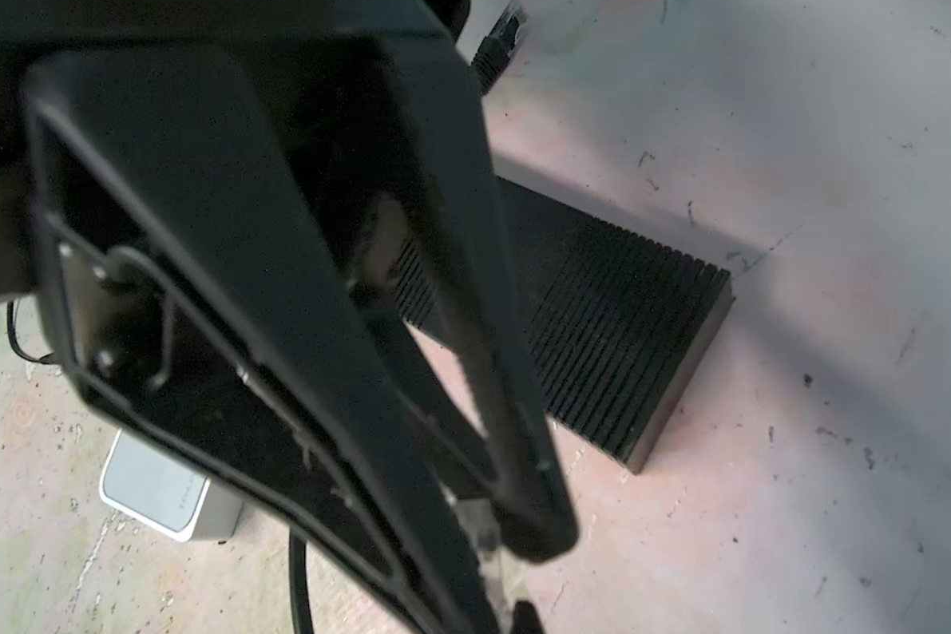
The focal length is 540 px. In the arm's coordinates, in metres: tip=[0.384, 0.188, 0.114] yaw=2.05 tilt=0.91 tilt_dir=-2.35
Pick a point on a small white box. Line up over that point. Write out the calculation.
Small white box: at (152, 486)
Spot straight below the gripper: (581, 597)
Gap right in the picture ≈ -0.186 m
Gap up in the picture ≈ 0.040 m
Picture right, in the arm's axes = (cos(yaw), sin(yaw)) = (cos(2.05), sin(2.05)) = (-0.461, 0.887)
Picture up, in the arm's axes = (-sin(yaw), cos(yaw)) = (-0.887, -0.461)
Move = gap right × picture right + gap up × picture up = -0.186 × (-0.461, 0.887) + 0.040 × (-0.887, -0.461) = (0.050, -0.183) m
New position = tip + move = (0.384, 0.188) + (0.050, -0.183) = (0.434, 0.005) m
Length of the move = √(0.050² + (-0.183)²) = 0.190 m
Lined up already (within 0.02 m)? 0.190 ≥ 0.02, so no
